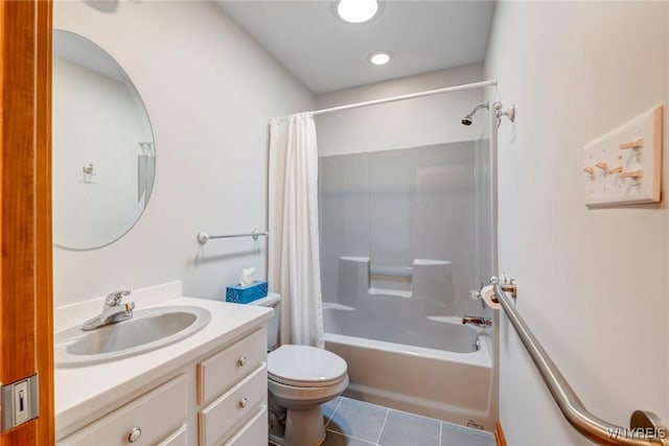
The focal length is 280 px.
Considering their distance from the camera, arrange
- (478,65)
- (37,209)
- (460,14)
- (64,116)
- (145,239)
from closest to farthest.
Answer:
1. (37,209)
2. (64,116)
3. (145,239)
4. (460,14)
5. (478,65)

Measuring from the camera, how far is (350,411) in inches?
68.0

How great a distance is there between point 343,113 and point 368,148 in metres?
0.43

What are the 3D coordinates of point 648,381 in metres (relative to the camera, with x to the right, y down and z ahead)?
(0.45, 0.23, 0.40)

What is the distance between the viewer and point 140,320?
1.04 metres

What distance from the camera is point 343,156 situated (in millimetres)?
2609

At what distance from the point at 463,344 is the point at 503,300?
1.26m

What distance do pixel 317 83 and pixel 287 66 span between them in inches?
13.5

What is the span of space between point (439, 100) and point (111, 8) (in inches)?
83.9

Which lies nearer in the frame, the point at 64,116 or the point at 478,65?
the point at 64,116

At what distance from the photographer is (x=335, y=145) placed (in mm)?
2646

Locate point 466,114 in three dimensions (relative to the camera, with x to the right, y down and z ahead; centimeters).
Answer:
(107, -88, 223)

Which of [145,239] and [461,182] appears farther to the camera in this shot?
[461,182]

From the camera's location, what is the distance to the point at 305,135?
1.89 meters

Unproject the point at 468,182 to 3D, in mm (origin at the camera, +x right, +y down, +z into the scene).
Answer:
(1075, -326, 2205)

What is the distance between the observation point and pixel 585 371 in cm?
58

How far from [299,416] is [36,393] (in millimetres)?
1278

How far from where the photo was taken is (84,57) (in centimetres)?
100

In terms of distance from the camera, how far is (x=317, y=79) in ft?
7.88

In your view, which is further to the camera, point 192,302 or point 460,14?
point 460,14

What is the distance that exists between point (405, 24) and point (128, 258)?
78.1 inches

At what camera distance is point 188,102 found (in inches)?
54.9

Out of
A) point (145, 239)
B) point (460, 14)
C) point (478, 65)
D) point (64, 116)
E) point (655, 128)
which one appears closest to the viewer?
point (655, 128)
